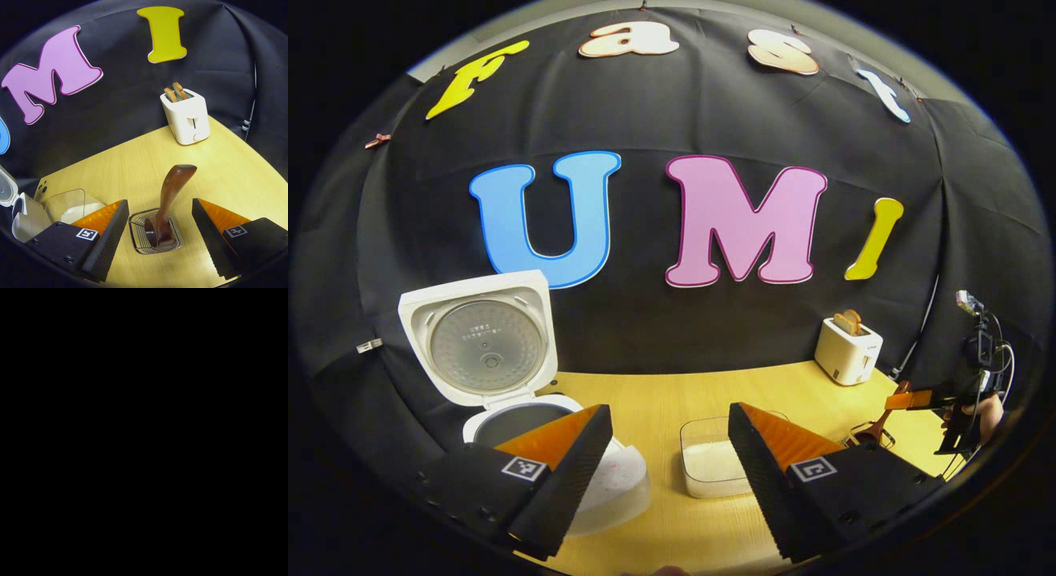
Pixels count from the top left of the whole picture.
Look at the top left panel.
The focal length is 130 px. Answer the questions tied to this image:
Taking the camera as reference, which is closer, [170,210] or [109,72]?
[170,210]

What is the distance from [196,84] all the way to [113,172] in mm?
517

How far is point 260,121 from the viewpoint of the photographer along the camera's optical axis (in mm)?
392

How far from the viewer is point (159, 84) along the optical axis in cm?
43.8

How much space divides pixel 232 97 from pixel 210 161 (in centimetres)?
38.9

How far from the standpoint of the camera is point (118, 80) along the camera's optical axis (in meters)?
0.381

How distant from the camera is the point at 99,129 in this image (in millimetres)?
506

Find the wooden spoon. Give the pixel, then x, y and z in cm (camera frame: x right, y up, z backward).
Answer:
(170, 200), at (3.1, -7.8, -14.2)

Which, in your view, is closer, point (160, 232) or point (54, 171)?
point (160, 232)

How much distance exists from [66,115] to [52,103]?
8.0 cm

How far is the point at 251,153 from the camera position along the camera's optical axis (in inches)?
11.52

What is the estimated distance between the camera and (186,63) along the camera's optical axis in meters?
0.390

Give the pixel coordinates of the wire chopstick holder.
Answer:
(138, 240)

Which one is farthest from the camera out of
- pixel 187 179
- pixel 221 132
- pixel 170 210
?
pixel 221 132

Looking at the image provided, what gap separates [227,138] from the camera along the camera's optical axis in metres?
0.384

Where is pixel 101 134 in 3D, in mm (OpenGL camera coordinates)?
(-183, 46, -526)

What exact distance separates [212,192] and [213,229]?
232 millimetres

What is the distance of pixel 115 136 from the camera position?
0.557 metres

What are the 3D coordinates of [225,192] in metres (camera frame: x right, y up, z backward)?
(0.195, -0.134, -0.249)
